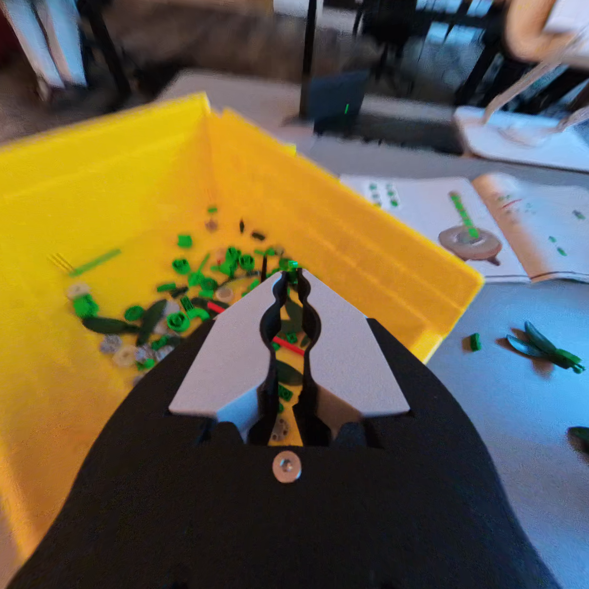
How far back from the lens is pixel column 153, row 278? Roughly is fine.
Depth: 0.24 m.
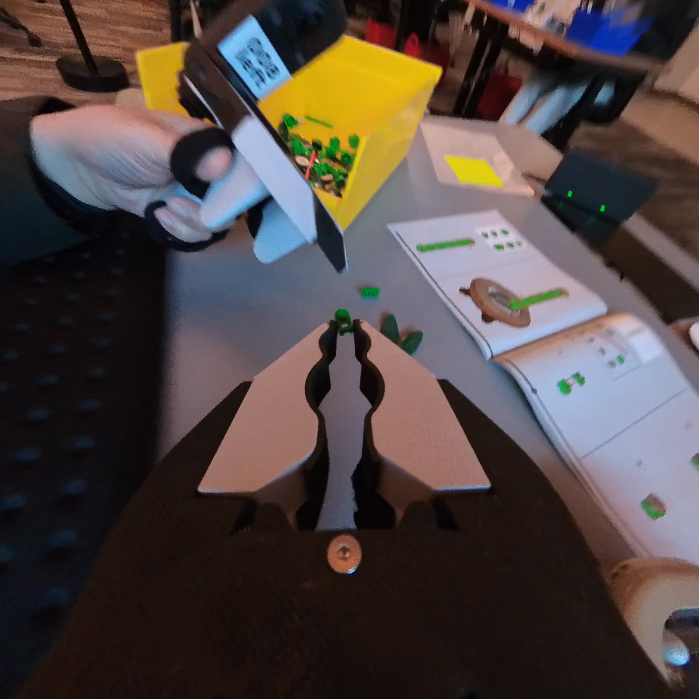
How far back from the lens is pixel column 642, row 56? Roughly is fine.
Depth: 1.69 m.
